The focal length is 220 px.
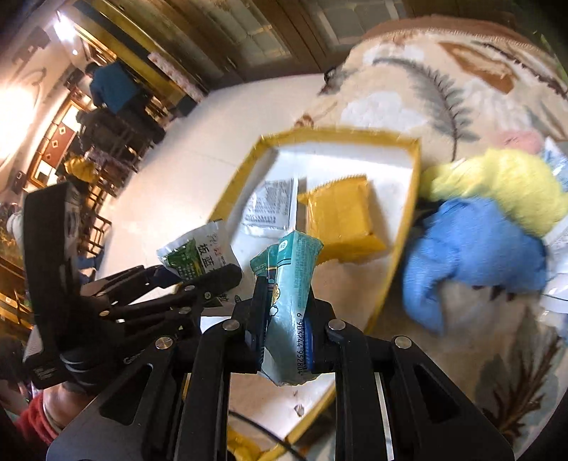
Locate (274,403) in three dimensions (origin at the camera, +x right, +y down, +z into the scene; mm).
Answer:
(-7, 154, 152)

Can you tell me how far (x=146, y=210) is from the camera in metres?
1.52

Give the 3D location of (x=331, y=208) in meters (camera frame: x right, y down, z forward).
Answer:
(0.038, -0.018, 0.164)

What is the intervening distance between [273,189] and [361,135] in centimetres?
10.0

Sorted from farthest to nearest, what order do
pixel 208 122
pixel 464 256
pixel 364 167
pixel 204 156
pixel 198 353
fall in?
1. pixel 208 122
2. pixel 204 156
3. pixel 364 167
4. pixel 464 256
5. pixel 198 353

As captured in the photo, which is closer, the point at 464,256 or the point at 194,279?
the point at 464,256

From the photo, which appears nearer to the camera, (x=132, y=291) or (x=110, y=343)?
(x=110, y=343)

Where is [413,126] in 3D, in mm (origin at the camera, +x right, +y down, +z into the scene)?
(138, -111, 180)

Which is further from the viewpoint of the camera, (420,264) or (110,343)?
(420,264)

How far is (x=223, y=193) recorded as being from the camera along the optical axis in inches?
9.36

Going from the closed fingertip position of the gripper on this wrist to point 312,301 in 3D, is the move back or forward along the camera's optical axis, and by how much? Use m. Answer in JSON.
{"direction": "back", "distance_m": 0.033}

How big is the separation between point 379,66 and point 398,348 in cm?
35.9

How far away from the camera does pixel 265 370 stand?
0.269 ft

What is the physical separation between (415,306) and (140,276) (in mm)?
207

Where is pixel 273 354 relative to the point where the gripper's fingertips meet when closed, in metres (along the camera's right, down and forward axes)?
(-0.005, 0.015, -0.048)

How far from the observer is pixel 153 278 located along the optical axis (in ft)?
0.53

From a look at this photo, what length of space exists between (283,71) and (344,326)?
1647 mm

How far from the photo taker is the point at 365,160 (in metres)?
0.19

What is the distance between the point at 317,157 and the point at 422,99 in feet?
0.50

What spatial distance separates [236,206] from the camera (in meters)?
0.25

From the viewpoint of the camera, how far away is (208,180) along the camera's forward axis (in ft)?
3.79

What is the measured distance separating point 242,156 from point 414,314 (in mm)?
1093

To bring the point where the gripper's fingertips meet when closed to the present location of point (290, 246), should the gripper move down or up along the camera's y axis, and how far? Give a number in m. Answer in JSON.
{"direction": "up", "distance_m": 0.030}

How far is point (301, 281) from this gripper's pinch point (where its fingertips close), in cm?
3.6

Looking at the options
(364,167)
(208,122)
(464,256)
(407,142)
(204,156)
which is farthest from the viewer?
(208,122)

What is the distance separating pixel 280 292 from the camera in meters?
0.10

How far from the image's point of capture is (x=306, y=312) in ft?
0.29
